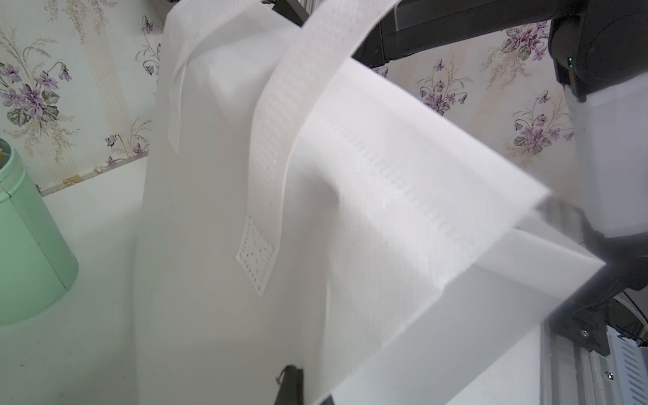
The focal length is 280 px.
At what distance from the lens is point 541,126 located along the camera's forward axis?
0.70 meters

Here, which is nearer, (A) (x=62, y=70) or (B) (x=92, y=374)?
(B) (x=92, y=374)

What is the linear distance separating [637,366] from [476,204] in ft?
1.87

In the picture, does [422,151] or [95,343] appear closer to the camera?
[422,151]

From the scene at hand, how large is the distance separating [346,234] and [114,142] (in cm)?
60.8

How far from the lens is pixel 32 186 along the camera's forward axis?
0.868 feet

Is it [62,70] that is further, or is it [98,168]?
[98,168]

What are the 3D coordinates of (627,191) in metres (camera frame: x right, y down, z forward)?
(0.331, -0.010, 0.333)

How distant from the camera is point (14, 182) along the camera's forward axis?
9.28 inches

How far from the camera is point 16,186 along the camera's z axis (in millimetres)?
238

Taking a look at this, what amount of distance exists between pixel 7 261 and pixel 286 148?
0.33 metres

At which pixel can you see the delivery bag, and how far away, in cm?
[345,231], 7.0 cm

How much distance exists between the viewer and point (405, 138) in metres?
0.08

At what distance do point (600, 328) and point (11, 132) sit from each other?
0.90m

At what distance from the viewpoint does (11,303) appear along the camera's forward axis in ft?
0.86

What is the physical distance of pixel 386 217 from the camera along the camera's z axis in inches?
2.62

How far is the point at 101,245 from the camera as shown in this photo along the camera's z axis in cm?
36.7

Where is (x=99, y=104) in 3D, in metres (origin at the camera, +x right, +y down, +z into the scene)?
(-0.387, -0.157, 0.473)
